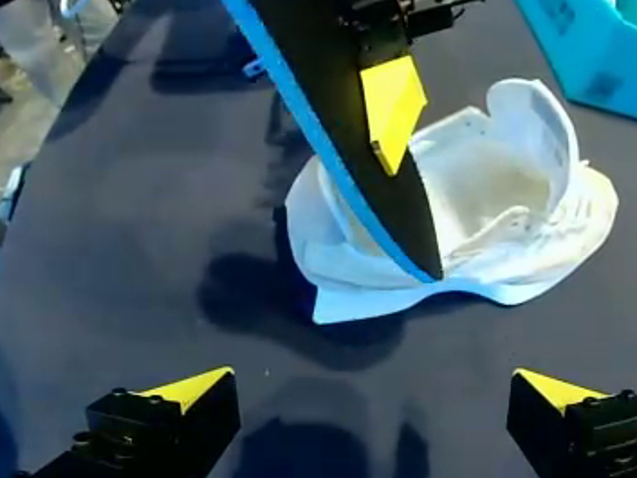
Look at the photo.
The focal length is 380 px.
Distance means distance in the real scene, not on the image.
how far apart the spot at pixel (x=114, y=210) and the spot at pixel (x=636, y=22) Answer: I get 91.9 centimeters.
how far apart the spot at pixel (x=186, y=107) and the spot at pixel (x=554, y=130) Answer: I get 34.3 centimeters.
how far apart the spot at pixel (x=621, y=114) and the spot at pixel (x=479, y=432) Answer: I get 46.1 centimeters.
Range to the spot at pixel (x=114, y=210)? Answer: Approximately 31.6 centimeters.
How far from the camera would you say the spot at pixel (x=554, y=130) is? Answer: It's about 16.1 centimeters away.
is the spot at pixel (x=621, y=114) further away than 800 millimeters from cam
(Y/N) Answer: N
